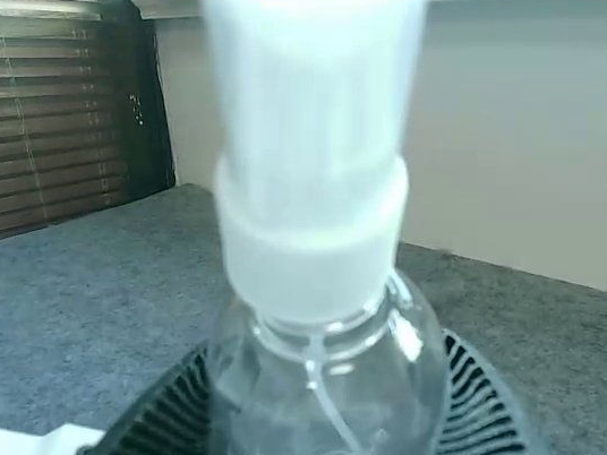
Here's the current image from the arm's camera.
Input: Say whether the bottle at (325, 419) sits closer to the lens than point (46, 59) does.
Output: Yes
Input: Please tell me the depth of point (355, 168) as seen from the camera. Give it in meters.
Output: The depth is 0.076 m.
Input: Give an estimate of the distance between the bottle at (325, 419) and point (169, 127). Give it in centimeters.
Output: It comes to 74.7 cm.
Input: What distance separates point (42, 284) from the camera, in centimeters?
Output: It's roughly 52.1 cm from the lens.
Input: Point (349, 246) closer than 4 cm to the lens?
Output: No
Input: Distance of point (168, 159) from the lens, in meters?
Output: 0.799 m or so.
